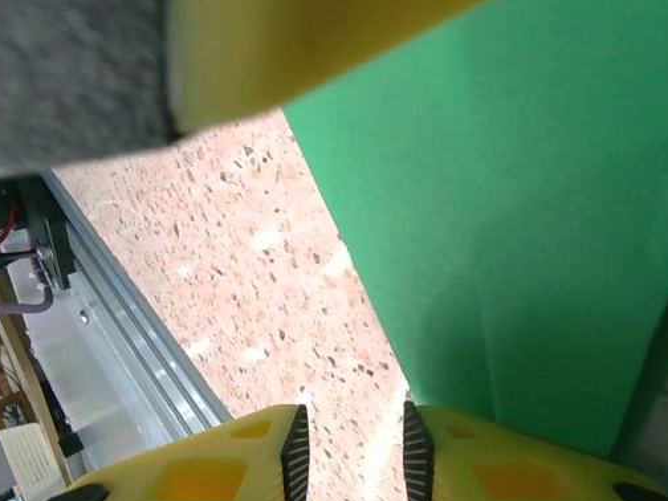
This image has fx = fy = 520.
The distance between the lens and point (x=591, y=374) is 0.070 meters.
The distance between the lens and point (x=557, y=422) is 0.077 meters.
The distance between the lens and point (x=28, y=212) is 0.362 meters.
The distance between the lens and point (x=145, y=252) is 0.217 meters.
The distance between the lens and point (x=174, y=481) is 0.070 meters.
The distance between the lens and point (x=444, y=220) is 0.081 meters.
